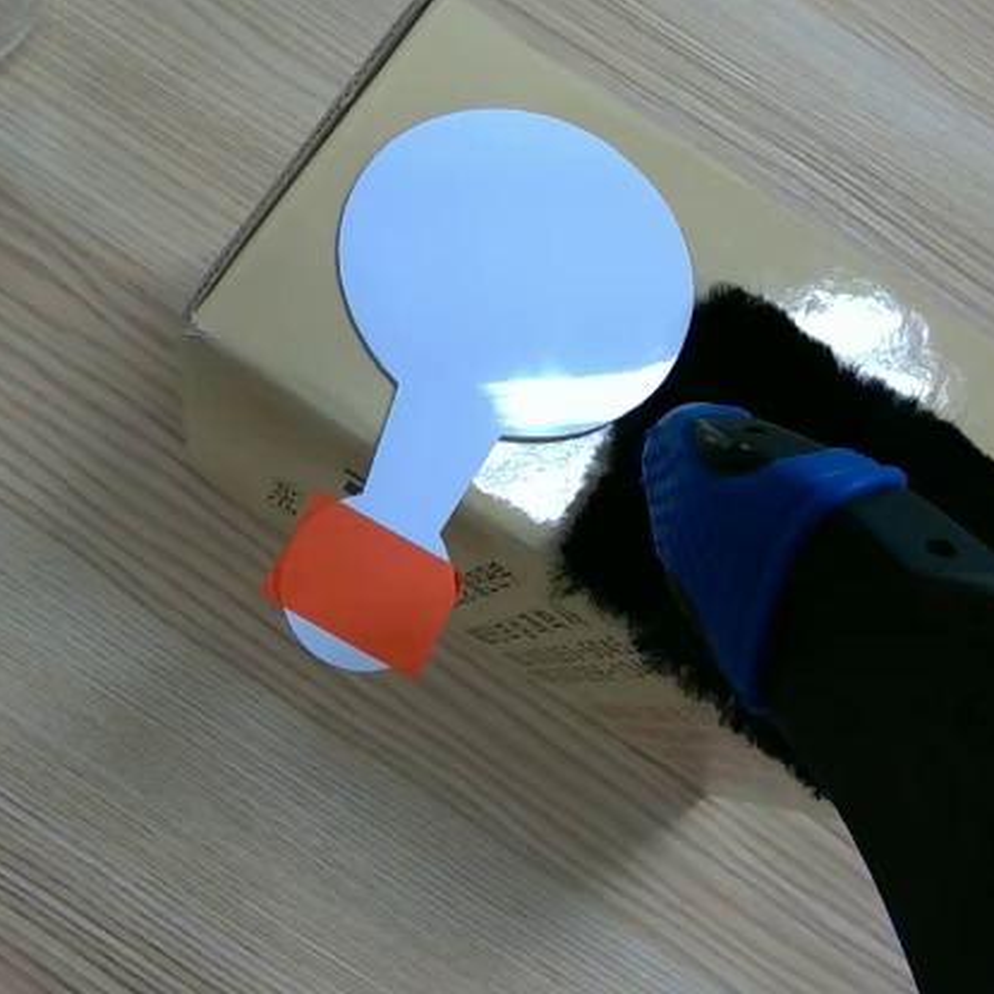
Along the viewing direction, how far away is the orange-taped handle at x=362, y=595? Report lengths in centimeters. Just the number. 15.9
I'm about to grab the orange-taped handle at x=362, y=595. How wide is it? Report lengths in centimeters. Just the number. 2.0
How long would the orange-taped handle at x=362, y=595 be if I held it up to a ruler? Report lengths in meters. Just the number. 0.030
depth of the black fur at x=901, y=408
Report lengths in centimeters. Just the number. 18.0
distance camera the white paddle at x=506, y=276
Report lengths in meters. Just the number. 0.181
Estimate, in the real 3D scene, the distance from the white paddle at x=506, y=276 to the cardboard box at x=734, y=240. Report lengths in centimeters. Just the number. 5.2
